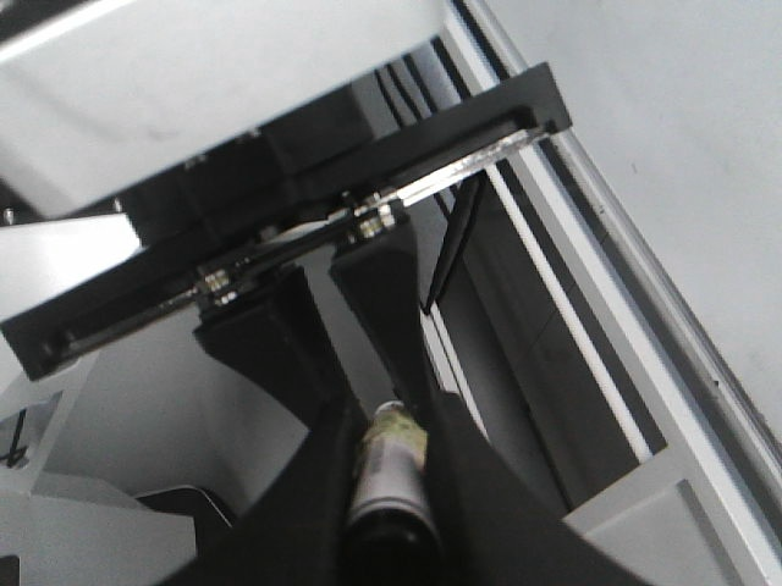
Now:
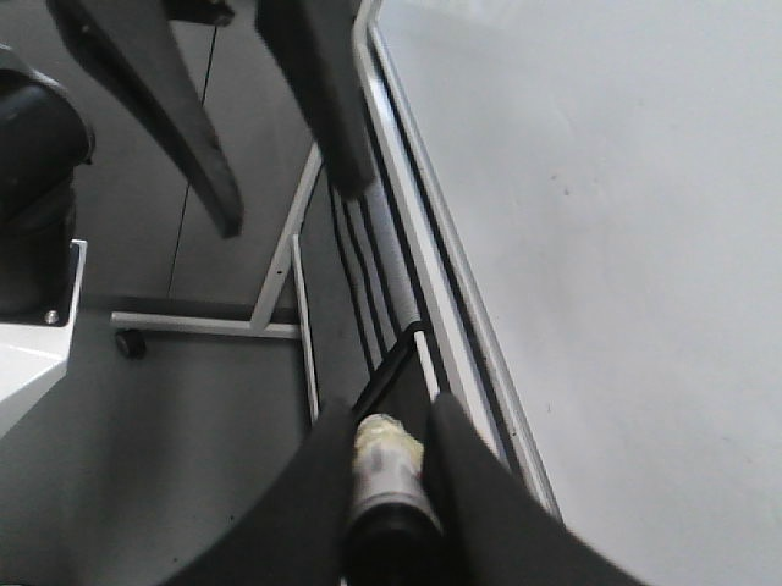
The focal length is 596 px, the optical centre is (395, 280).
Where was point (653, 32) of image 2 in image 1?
out of view
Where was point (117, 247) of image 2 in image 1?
hidden
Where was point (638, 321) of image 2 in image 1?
[721, 19]
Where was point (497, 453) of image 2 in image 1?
[589, 241]
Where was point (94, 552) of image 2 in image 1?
[244, 447]
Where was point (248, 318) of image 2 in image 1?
hidden
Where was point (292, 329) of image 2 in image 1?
hidden
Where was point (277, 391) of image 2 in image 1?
hidden
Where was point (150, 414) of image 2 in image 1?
hidden
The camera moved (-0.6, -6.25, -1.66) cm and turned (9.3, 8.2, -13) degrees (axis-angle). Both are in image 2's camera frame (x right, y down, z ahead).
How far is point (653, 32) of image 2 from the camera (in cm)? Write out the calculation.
In image 1: out of view, so can't triangulate
Estimated depth ≈ 33.6 cm
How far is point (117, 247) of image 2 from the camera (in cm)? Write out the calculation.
In image 1: hidden, so can't triangulate
Estimated depth ≈ 105.7 cm
